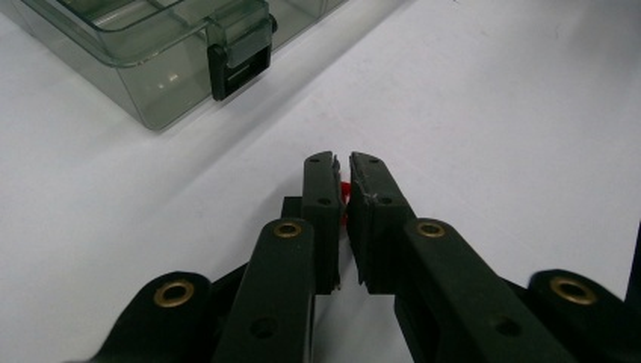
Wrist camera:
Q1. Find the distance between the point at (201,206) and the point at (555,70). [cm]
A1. Just about 18.8 centimetres.

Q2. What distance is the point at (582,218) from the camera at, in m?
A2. Estimated at 0.127 metres.

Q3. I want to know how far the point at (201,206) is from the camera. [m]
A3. Close to 0.106 metres.

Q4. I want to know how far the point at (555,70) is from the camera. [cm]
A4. Roughly 17.2 centimetres.

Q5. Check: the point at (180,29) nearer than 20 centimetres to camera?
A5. yes

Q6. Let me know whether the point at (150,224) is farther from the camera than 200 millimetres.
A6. no

